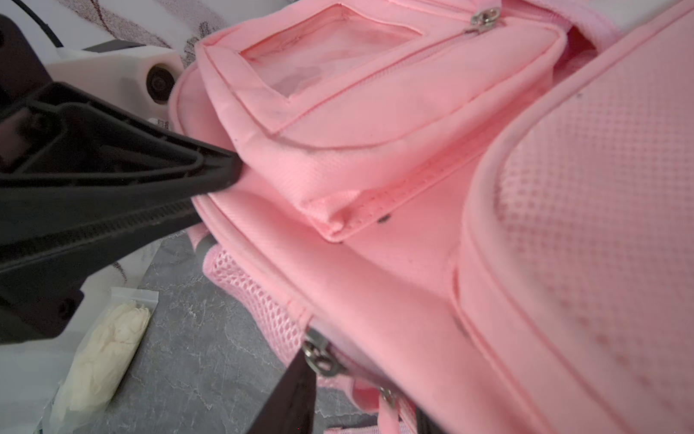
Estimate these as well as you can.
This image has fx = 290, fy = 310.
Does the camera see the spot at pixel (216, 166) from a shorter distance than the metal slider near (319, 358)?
no

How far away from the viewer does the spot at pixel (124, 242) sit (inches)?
It's roughly 4.0 inches from the lens.

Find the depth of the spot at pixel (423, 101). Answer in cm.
That's 9.6 centimeters.

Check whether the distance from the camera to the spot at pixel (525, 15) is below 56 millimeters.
no

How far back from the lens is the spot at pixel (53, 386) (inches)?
Somewhere near 18.7 inches.

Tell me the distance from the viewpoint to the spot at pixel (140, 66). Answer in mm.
The depth is 161 millimeters.

